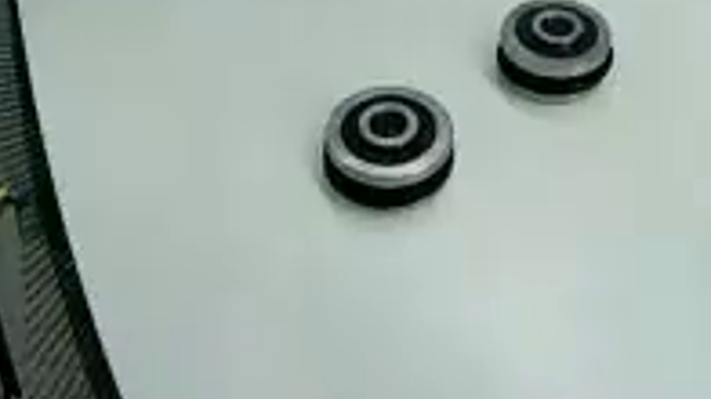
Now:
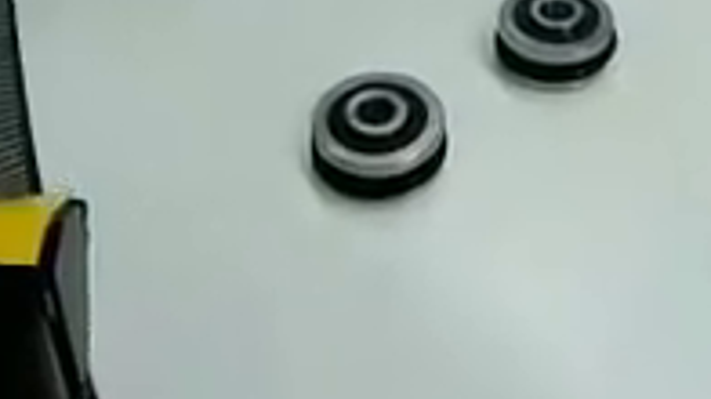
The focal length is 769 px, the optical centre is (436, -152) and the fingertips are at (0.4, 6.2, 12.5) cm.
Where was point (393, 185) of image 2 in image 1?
[404, 196]
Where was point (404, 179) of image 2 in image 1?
[414, 190]
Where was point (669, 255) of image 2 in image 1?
[669, 264]
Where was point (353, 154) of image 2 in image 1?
[366, 165]
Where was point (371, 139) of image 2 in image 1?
[383, 151]
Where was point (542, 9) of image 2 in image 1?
[543, 24]
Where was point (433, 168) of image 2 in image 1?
[441, 180]
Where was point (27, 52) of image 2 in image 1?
[31, 53]
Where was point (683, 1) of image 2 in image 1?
[677, 19]
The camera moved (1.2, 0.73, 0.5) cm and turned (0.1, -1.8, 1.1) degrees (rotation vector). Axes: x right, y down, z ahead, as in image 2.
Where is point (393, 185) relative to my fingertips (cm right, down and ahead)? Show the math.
In image 1: (404, 196)
Lens distortion: significant, but it mostly cancels in the depth
Without the rotation = (404, 196) rotated by (-0.1, 1.8, -1.1) degrees = (435, 198)
Disparity in x = 435 - 393 = 42 px
Pixels from centre = 435 - 436 = -1 px
Depth = (focal length × move right - pixels from centre × move ahead) / disparity = (769 × 1.2 - (-1) × 0.5) / 42 = (922.8 - (-0.5)) / 42 = 923.3 / 42 = 22.0 cm
Right of the camera ≈ -1.3 cm
Down from the camera ≈ 10.4 cm
From the fingertips = (right, down, depth) - fingertips = (-1.3, 10.4, 22.0) - (0.4, 6.2, 12.5) = (-1.7, 4.2, 9.5) cm
If I closed now, would that point be between the fingertips? no
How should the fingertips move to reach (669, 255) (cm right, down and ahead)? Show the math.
In image 1: (669, 264)
Lens distortion: too large to triangulate
Depth by eye ≈ 19.3 cm
Right of the camera ≈ 6.7 cm
Down from the camera ≈ 11.8 cm
From the fingertips = (right, down, depth) - fingertips = (6.7, 11.8, 19.3) - (0.4, 6.2, 12.5) = (6.3, 5.6, 6.8) cm
If I closed now, would that point be between the fingertips? no
